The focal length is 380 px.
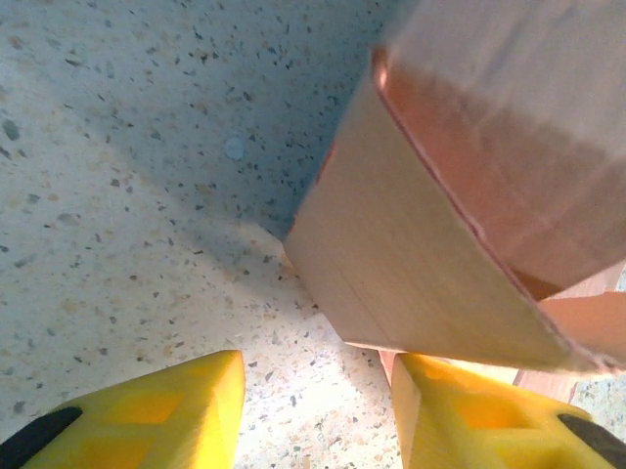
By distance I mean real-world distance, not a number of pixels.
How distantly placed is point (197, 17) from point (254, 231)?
7.6cm

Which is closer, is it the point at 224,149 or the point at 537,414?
the point at 537,414

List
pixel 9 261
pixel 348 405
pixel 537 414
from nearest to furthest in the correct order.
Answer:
pixel 537 414
pixel 9 261
pixel 348 405

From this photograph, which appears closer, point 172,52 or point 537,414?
point 537,414

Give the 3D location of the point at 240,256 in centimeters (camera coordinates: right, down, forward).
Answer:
(-2.6, 0.8, 13.4)

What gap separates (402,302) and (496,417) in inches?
1.05

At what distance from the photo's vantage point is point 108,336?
0.379 feet

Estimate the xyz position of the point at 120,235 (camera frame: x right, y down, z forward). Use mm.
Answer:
(-60, 1, 118)

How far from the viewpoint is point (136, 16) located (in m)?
0.121

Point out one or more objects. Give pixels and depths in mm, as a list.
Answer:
- box wall (421,264): 63 mm

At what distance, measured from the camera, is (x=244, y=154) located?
136mm

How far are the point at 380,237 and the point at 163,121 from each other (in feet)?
0.295

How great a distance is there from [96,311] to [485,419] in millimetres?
108

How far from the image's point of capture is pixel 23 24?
108 mm

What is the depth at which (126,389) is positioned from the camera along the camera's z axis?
7.1 cm

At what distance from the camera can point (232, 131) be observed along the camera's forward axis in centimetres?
13.4

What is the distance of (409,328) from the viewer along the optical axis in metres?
0.078

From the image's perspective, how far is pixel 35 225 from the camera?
10.8 centimetres
